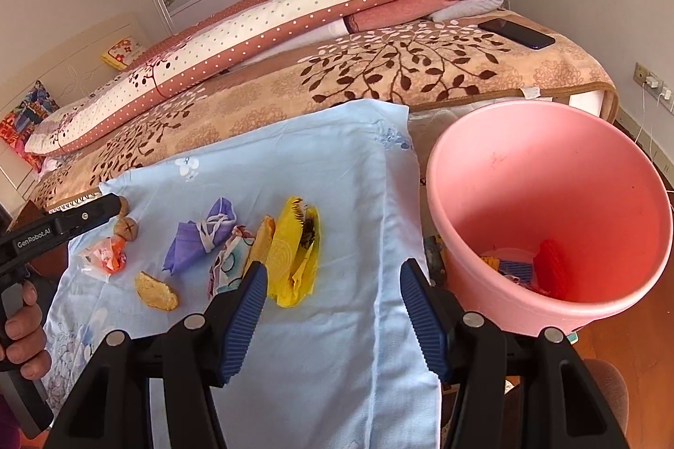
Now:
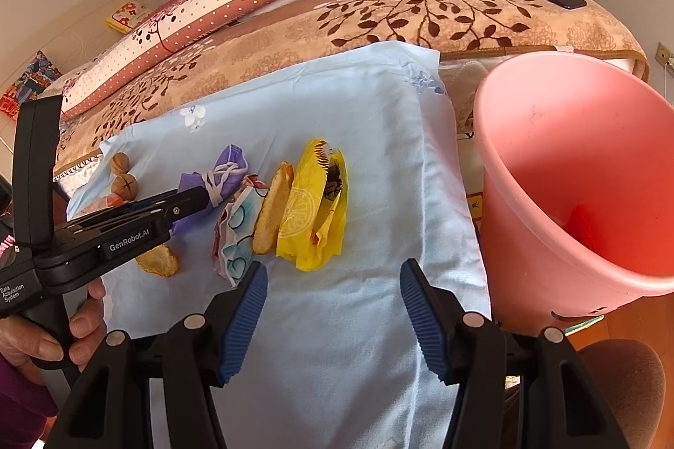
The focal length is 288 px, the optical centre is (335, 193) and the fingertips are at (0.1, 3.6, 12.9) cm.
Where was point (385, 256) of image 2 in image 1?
[350, 295]
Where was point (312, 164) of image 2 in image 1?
[289, 219]
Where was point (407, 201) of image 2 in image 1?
[368, 249]
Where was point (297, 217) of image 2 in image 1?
[277, 264]
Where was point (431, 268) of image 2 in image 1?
[386, 305]
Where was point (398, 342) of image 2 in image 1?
[359, 363]
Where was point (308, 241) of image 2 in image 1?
[286, 283]
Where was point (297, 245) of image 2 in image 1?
[277, 286]
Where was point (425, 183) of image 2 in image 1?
[384, 234]
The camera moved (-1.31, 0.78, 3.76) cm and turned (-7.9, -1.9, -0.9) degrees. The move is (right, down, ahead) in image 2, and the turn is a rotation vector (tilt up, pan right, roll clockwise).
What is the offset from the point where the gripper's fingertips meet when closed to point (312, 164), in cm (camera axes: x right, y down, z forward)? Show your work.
Same point in image 1: (289, 219)
Lens distortion: small
With the camera's turn undone = (289, 219) rotated by (7.9, 1.9, 0.9) degrees = (299, 179)
Parallax in y = 179 − 164 = 15 px
Pixels from centre = 179 − 193 = -14 px
Depth = (focal length × move down − pixels from centre × move ahead) / parallax = (288 × 0.78 − (-14) × 3.76) / 15 = (224.64 − (-52.64)) / 15 = 277.28 / 15 = 18.5 cm
Right of the camera = (x − centre x) × depth / focal length = (312 − 335) × 18.5 / 288 = -1.5 cm
Down from the camera = (y − centre y) × depth / focal length = (164 − 193) × 18.5 / 288 = -1.9 cm
From the fingertips = (right, down, depth) − fingertips = (-1.5, -1.9, 18.5) − (0.1, 3.6, 12.9) = (-1.6, -5.5, 5.6) cm
Between the fingers? no
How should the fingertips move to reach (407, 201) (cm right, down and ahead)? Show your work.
Same point in image 1: (368, 249)
Lens distortion: small
With the camera's turn undone = (368, 249) rotated by (7.9, 1.9, 0.9) degrees = (377, 209)
Parallax in x = 377 − 407 = -30 px
Pixels from centre = 377 − 335 = 42 px
Depth = (focal length × move right − pixels from centre × move ahead) / parallax = (288 × (-1.31) − 42 × 3.76) / (-30) = (-377.28 − 157.92) / (-30) = -535.2 / (-30) = 17.8 cm
Right of the camera = (x − centre x) × depth / focal length = (407 − 335) × 17.8 / 288 = 4.5 cm
Down from the camera = (y − centre y) × depth / focal length = (201 − 193) × 17.8 / 288 = 0.5 cm
From the fingertips = (right, down, depth) − fingertips = (4.5, 0.5, 17.8) − (0.1, 3.6, 12.9) = (4.4, -3.1, 4.9) cm
Between the fingers? no
